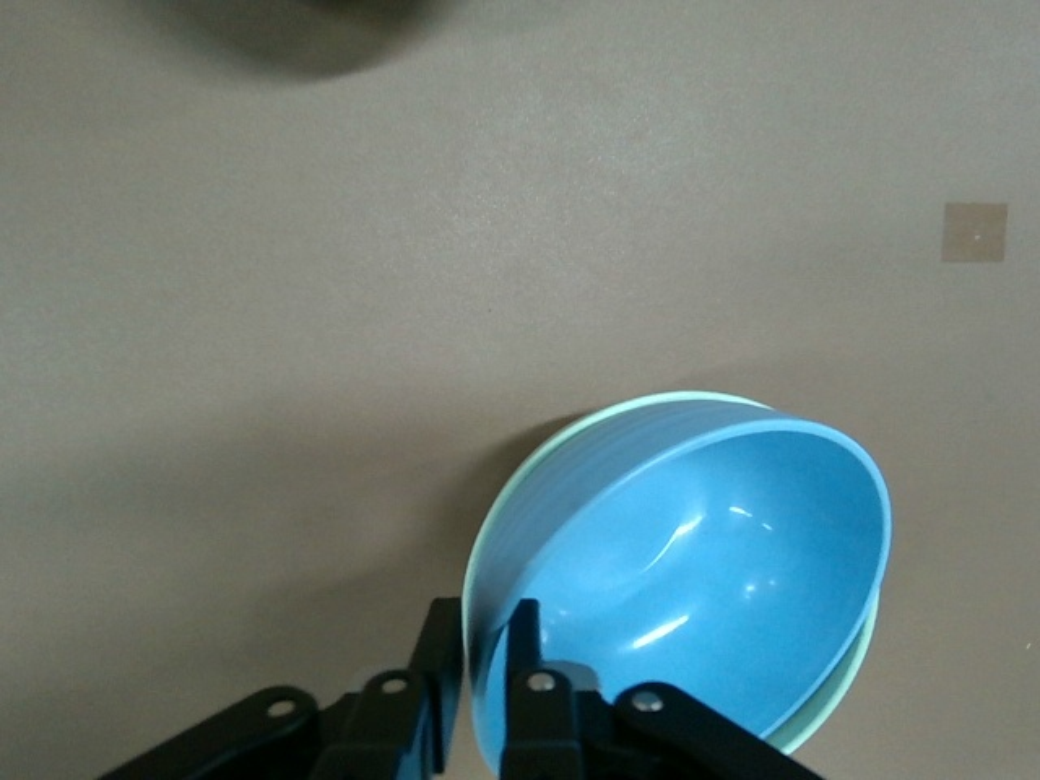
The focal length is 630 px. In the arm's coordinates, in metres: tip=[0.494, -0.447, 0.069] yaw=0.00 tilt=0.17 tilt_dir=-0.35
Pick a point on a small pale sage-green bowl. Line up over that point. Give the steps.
Small pale sage-green bowl: pixel (836, 691)
Going straight down, the gripper lands at: (485, 635)
Gap right in the image: about 0.122 m
Gap up in the image: about -0.048 m
Image right, in the arm's axes = (cos(yaw), sin(yaw)) = (cos(0.00), sin(0.00)) = (1.000, 0.000)
Image up, in the arm's axes = (-sin(yaw), cos(yaw)) = (0.000, 1.000)
Move = gap right * image right + gap up * image up = 0.122 * (1.000, 0.000) + (-0.048) * (0.000, 1.000) = (0.122, -0.048) m
Target = tip + move = (0.494, -0.447) + (0.122, -0.048) = (0.616, -0.495) m
Length of the move = sqrt(0.122^2 + (-0.048)^2) = 0.131 m
Lined up before moving (within 0.02 m)? 0.131 >= 0.02, so no
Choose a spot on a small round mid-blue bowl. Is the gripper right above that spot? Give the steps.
Small round mid-blue bowl: pixel (714, 569)
Going straight down, the gripper lands at: (485, 635)
Gap right in the image: about 0.089 m
Gap up in the image: about -0.012 m (measured in the arm's xy plane; from this camera angle, the point appears above the landing spot)
Image right, in the arm's axes = (cos(yaw), sin(yaw)) = (cos(0.00), sin(0.00)) = (1.000, 0.000)
Image up, in the arm's axes = (-sin(yaw), cos(yaw)) = (0.000, 1.000)
Move = gap right * image right + gap up * image up = 0.089 * (1.000, 0.000) + (-0.012) * (0.000, 1.000) = (0.089, -0.012) m
Target = tip + move = (0.494, -0.447) + (0.089, -0.012) = (0.583, -0.459) m
Length of the move = sqrt(0.089^2 + (-0.012)^2) = 0.090 m
Lined up (within 0.02 m)? 0.090 >= 0.02, so no
